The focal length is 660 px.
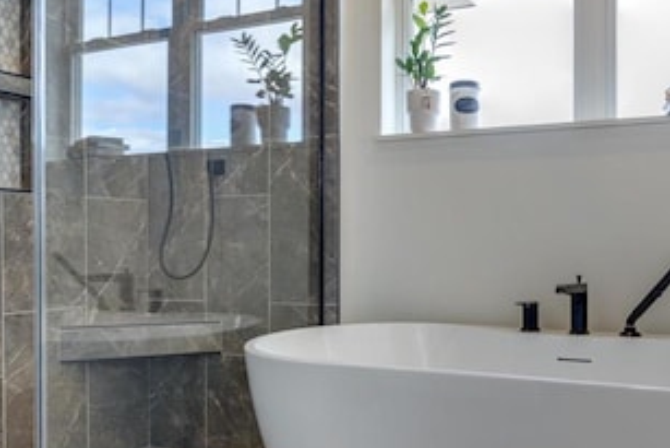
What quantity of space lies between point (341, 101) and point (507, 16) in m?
0.69

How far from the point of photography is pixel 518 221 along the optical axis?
2131 millimetres

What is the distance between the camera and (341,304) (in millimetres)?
2507

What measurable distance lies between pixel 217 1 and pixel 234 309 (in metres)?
1.09

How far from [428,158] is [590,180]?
23.1 inches

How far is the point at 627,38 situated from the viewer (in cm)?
211

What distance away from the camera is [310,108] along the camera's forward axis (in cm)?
257

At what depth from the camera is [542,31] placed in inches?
90.0

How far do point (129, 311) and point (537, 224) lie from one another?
1.36 m

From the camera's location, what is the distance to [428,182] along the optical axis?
91.6 inches

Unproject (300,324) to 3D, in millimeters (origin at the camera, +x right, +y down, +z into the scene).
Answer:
(-111, 374, 2515)

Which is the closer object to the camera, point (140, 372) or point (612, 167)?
point (612, 167)

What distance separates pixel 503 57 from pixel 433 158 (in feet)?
1.53

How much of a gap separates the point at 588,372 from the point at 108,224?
1534 mm

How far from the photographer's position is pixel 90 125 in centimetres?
221

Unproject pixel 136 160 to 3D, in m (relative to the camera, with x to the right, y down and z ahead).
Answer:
(-0.62, -0.21, 2.33)

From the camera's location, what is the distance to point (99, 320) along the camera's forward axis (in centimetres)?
221

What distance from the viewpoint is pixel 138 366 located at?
96.5 inches

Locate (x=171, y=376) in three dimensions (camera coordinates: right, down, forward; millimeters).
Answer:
(-551, 541, 2476)

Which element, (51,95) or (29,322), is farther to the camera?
(29,322)
